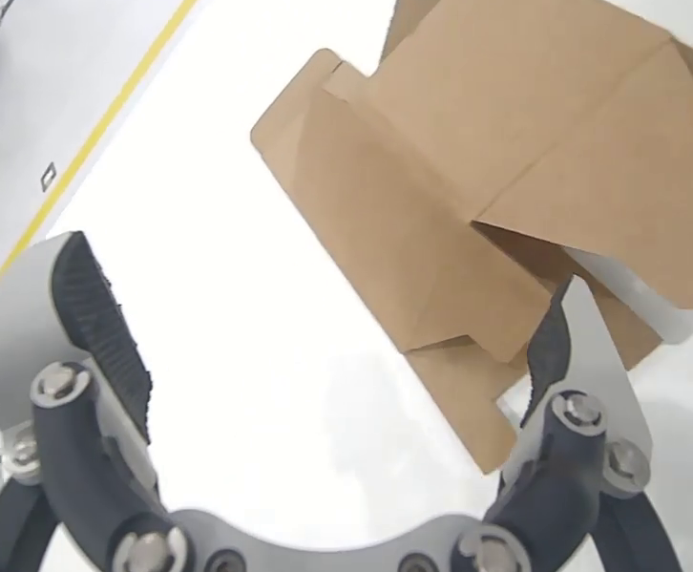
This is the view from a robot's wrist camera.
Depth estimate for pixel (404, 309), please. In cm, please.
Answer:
19.3 centimeters.
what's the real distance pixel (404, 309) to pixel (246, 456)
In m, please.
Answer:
0.122 meters.
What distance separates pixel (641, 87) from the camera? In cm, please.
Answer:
13.0 centimeters.
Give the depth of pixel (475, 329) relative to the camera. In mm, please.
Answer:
166 millimeters.
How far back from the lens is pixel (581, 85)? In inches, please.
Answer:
5.4 inches.
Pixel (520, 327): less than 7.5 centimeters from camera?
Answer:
No.
